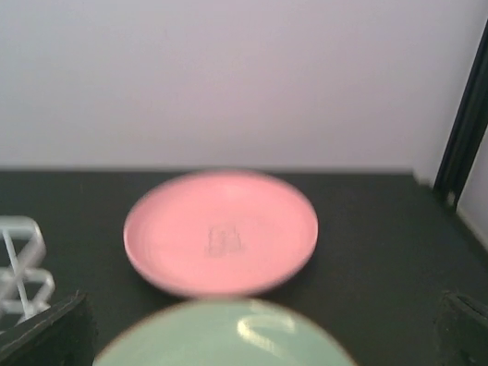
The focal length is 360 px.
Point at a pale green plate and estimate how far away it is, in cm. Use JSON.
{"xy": [230, 359], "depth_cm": 26.7}
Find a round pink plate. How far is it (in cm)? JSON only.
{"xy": [221, 233], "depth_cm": 39.9}
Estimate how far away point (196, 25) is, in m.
0.434
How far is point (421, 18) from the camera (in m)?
0.430
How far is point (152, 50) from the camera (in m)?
0.449
